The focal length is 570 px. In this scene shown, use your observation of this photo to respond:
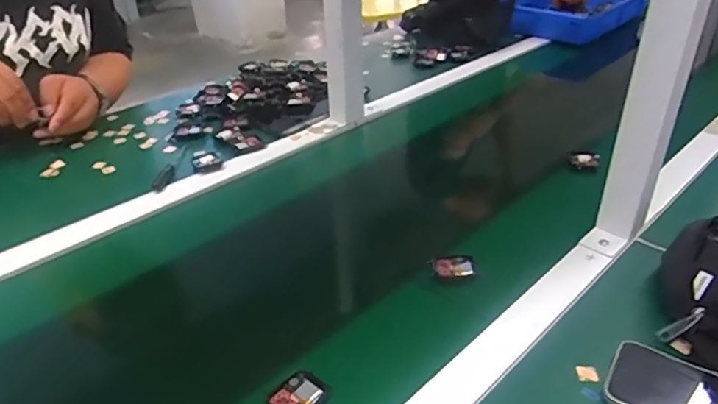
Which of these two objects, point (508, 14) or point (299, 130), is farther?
point (508, 14)

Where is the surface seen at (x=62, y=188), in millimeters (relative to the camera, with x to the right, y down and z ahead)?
(-402, -19, 794)

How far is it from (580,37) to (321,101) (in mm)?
668

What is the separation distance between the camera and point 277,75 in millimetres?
1025

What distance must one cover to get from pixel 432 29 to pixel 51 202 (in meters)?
0.84

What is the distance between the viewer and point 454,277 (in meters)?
0.57

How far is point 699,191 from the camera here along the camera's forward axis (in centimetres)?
84.8

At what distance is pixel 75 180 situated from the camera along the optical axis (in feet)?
2.62

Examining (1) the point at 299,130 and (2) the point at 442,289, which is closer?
(2) the point at 442,289

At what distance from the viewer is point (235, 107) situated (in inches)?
37.12

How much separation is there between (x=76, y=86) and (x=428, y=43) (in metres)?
0.73

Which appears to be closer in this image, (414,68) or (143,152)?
(143,152)

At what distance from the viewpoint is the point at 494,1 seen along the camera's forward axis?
1195mm

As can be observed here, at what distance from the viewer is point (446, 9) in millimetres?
1213

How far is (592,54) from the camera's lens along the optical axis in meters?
1.22

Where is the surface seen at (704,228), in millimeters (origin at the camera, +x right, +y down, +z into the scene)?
(315, 24, 507)

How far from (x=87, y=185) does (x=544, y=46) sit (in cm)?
90.7

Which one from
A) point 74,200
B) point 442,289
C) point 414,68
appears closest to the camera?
point 442,289

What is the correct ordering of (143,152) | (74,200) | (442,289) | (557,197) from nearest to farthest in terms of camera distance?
(442,289), (557,197), (74,200), (143,152)

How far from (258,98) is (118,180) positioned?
10.19 inches

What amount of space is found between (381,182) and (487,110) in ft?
2.93

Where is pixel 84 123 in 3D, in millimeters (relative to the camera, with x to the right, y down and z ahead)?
(-416, -119, 891)

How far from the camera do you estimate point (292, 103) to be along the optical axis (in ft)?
3.12
